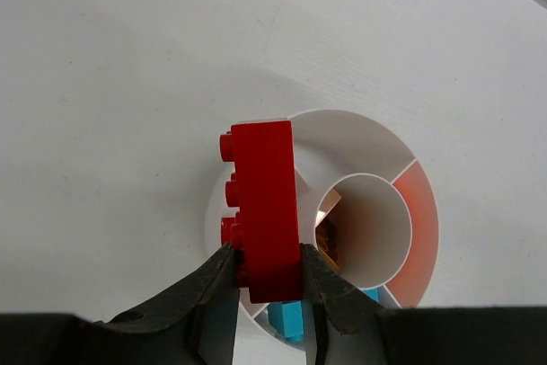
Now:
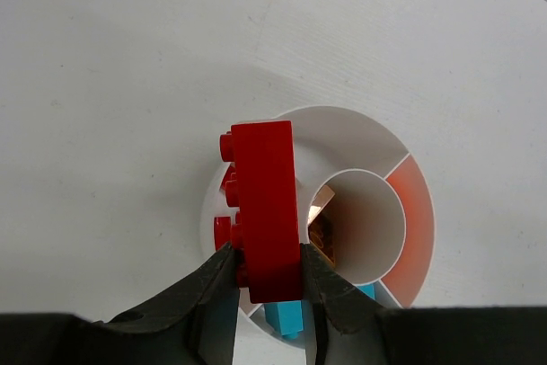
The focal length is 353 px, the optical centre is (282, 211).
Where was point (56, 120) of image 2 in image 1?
[63, 117]
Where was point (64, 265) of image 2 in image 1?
[67, 262]
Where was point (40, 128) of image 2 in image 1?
[48, 124]
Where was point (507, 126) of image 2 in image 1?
[511, 134]
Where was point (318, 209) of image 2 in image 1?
[324, 212]
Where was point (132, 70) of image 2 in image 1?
[140, 69]
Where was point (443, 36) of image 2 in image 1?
[450, 43]
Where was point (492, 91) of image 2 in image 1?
[497, 99]
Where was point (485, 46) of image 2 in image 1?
[491, 54]
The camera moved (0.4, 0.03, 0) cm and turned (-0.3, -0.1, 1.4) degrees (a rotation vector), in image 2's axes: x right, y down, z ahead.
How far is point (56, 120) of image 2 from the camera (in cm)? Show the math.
Match in image 1: (63, 117)
Lens distortion: small
With the camera's turn undone = (63, 117) rotated by (0.3, 0.1, -1.4) degrees = (61, 120)
Disparity in x = 61 − 56 = 5 px, too small to triangulate
Estimated depth ≈ 24.3 cm
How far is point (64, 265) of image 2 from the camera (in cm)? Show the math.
Match in image 1: (67, 262)
Lens distortion: small
With the camera's turn undone = (67, 262) rotated by (0.3, 0.1, -1.4) degrees = (69, 265)
Disparity in x = 69 − 64 = 5 px, too small to triangulate
Estimated depth ≈ 24.1 cm
